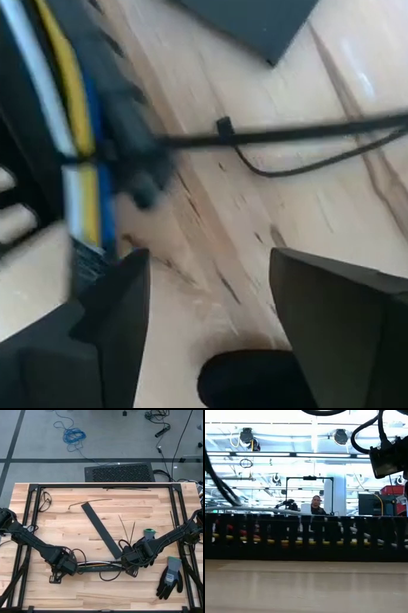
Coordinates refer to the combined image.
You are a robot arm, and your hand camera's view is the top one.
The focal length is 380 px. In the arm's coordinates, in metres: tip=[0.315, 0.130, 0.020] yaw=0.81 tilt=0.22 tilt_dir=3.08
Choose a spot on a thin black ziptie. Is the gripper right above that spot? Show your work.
Thin black ziptie: at (326, 126)
Going straight down, the gripper lands at: (213, 239)
Offset right in the image ≈ 0.034 m
Offset up in the image ≈ 0.038 m
Image right, in the arm's axes = (cos(yaw), sin(yaw)) = (cos(0.81), sin(0.81)) = (0.689, 0.724)
Image up, in the arm's axes = (-sin(yaw), cos(yaw)) = (-0.724, 0.689)
Move = offset right * image right + offset up * image up = 0.034 * (0.689, 0.724) + 0.038 * (-0.724, 0.689) = (-0.004, 0.051) m
Goal = tip + move = (0.315, 0.130) + (-0.004, 0.051) = (0.311, 0.181) m
Distance to move = sqrt((-0.004)^2 + 0.051^2) = 0.051 m
Lined up (within 0.02 m)? 0.051 >= 0.02, so no
